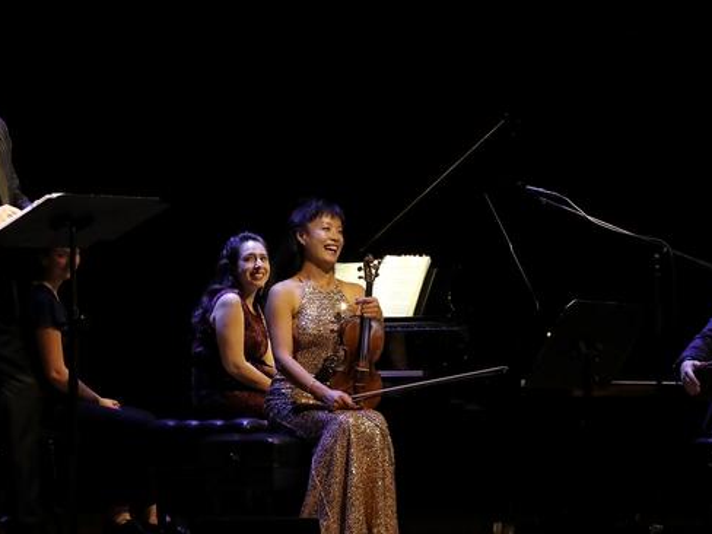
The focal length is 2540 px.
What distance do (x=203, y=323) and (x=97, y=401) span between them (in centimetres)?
73

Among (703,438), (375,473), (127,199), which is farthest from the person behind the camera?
(703,438)

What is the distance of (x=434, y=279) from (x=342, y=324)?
317cm

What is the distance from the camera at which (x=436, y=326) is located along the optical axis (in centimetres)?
1242

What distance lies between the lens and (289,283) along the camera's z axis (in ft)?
33.9

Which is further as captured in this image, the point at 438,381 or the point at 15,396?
the point at 438,381

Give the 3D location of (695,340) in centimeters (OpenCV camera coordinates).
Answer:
(157, 34, 1174)

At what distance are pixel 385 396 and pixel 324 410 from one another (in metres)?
1.97

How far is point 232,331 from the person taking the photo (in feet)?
37.2

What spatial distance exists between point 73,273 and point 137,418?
3.19 metres

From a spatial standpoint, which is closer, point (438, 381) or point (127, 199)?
point (127, 199)

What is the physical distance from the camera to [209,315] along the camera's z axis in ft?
38.0

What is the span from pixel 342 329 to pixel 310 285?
1.39 feet

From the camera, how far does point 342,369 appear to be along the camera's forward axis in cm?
1005

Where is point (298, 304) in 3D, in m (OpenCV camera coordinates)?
(-0.23, 0.15, 10.26)

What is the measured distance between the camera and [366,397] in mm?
9860

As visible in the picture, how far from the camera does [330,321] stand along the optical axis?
10.2m

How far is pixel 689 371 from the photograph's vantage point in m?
11.0

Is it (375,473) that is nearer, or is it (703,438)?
(375,473)

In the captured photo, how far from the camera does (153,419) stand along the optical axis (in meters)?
10.7

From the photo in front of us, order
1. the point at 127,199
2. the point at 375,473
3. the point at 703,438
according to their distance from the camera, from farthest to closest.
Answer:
the point at 703,438
the point at 375,473
the point at 127,199

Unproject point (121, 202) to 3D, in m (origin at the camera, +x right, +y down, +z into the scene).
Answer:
(-0.69, -0.19, 7.51)

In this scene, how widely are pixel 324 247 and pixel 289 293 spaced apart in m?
0.24
